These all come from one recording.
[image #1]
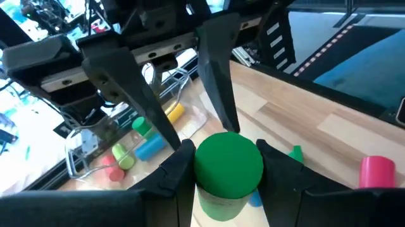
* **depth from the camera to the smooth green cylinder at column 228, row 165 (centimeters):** 8.4
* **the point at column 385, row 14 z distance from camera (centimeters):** 152.9
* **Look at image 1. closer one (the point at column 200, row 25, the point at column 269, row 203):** point at column 269, row 203
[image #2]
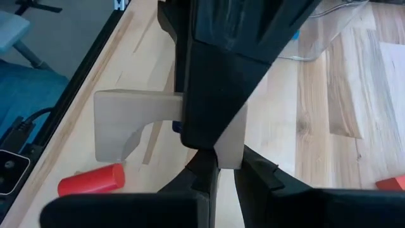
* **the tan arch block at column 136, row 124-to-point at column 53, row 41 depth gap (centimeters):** 137.8
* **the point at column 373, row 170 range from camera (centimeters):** 24.6
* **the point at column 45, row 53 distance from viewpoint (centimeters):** 140.0
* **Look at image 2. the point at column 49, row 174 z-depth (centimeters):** 25.2
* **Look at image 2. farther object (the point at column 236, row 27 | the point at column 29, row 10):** point at column 29, row 10
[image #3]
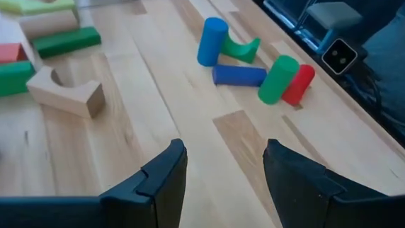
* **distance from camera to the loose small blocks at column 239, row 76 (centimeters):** 30.4
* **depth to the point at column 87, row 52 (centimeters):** 29.7
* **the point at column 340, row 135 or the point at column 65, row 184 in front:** point at column 65, row 184
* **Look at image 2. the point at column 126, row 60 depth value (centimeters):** 33.2
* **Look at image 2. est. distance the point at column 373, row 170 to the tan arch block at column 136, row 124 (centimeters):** 28.8
